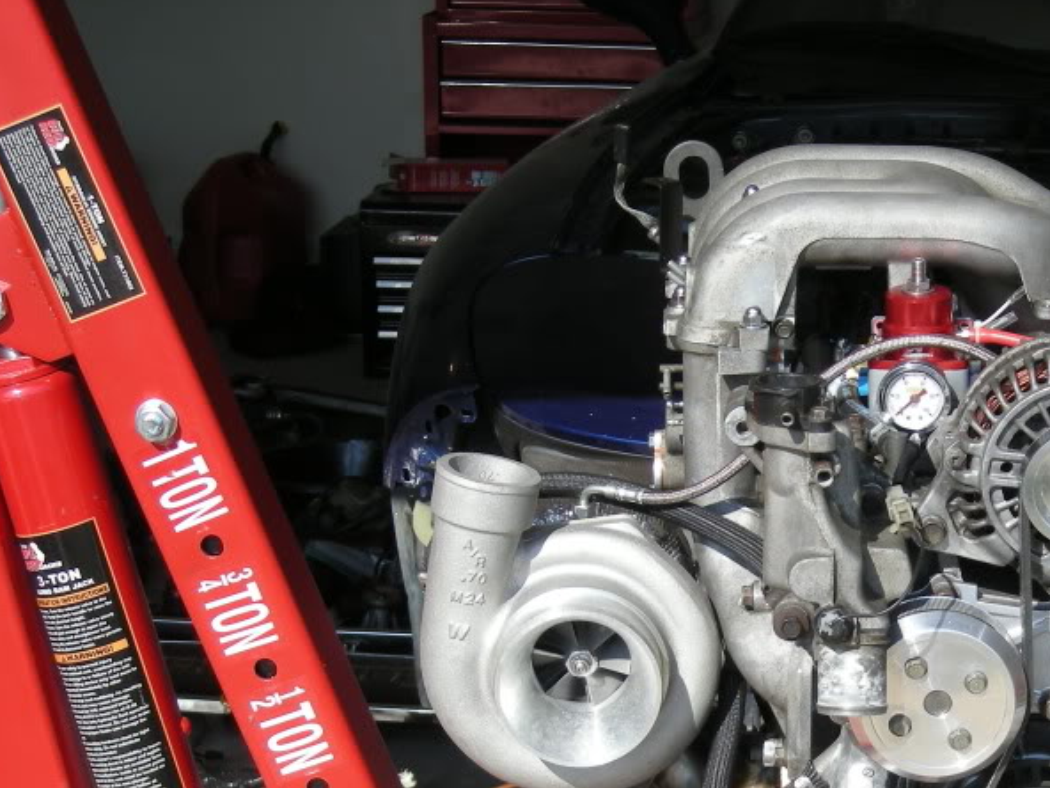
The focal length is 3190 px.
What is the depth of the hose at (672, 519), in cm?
203.0
